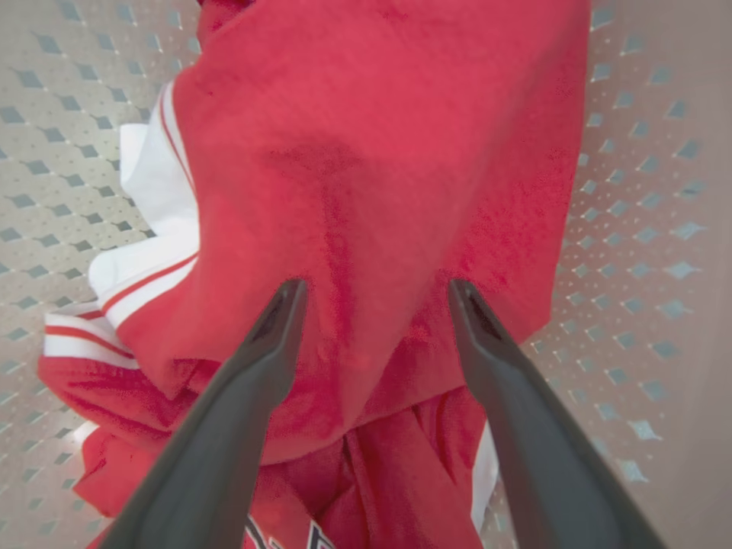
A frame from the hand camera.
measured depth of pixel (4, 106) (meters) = 0.115
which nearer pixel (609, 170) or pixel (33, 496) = pixel (609, 170)
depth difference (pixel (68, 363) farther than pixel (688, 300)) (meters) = 0.049
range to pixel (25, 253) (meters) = 0.140
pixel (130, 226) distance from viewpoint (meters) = 0.178
